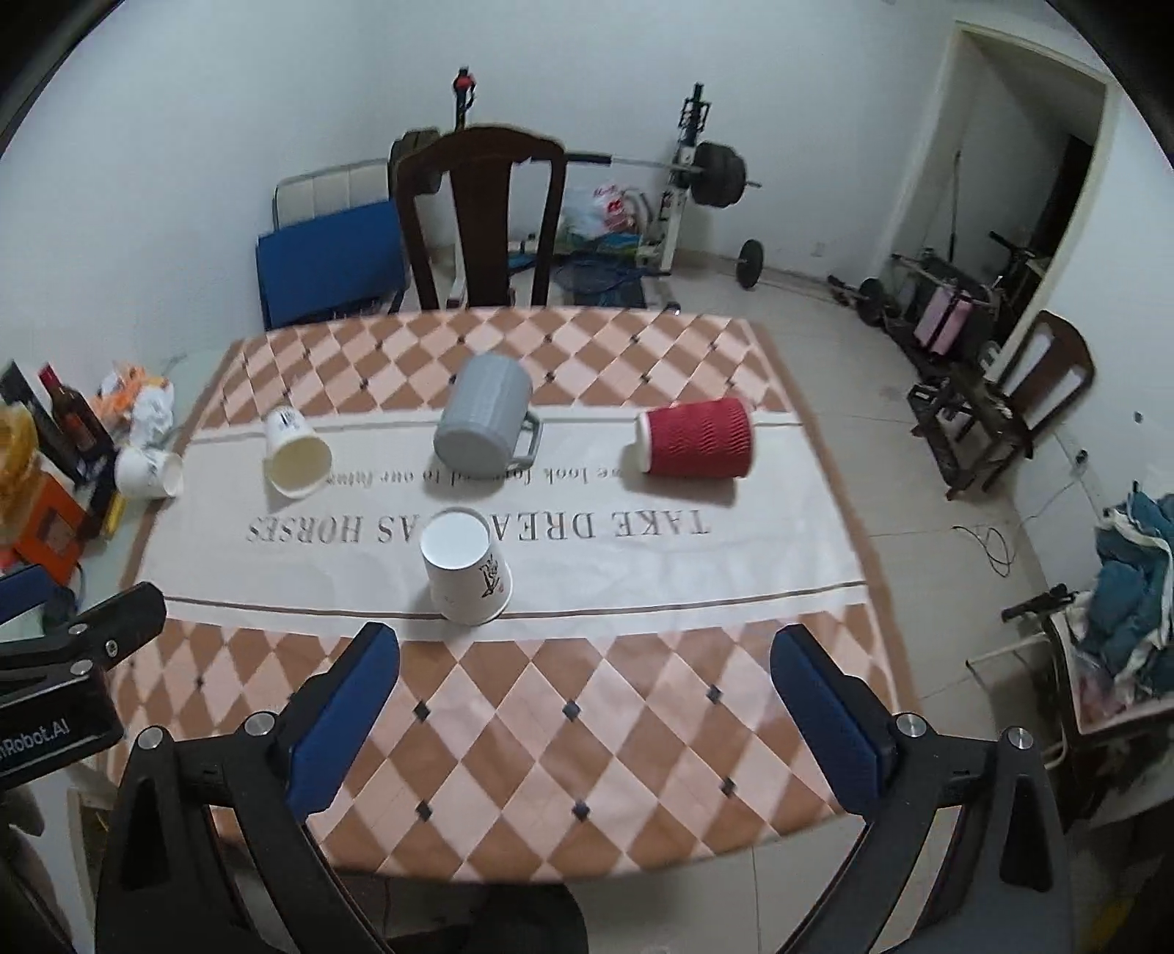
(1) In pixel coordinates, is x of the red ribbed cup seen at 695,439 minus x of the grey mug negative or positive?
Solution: positive
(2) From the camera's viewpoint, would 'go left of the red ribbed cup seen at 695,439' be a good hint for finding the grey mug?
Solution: yes
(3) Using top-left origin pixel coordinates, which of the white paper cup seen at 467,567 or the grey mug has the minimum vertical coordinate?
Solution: the grey mug
